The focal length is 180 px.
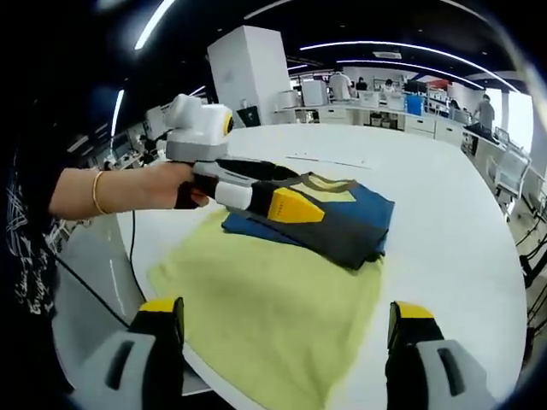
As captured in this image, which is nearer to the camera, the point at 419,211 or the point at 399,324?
the point at 399,324

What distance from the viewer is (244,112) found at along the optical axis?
7.792 feet

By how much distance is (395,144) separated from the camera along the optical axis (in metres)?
0.601

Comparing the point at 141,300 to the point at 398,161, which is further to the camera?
the point at 398,161

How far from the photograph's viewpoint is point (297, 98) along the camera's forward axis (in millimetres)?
2260

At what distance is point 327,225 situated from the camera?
0.989 feet

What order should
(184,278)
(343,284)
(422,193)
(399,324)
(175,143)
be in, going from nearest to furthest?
1. (399,324)
2. (175,143)
3. (343,284)
4. (184,278)
5. (422,193)

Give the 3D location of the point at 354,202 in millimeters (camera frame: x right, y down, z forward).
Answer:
(142, -31, 340)

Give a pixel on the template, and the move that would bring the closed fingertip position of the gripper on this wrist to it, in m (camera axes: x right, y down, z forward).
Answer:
(273, 299), offset (-0.023, 0.050, 0.090)

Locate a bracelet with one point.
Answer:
[94, 191]

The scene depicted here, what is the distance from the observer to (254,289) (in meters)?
0.233

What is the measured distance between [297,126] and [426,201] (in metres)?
0.950

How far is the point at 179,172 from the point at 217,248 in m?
0.177

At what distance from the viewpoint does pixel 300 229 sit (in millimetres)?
306

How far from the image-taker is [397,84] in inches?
145.49

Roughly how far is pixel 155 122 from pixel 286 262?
650.1cm

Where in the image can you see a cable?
[97,296]

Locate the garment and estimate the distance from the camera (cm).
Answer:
[342,218], 31.0 cm

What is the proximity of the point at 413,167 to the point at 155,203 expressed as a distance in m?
0.623

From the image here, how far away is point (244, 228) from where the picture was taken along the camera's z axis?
334 mm

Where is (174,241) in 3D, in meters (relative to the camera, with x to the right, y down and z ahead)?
(-0.242, 0.051, 0.348)

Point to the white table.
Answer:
[444,179]
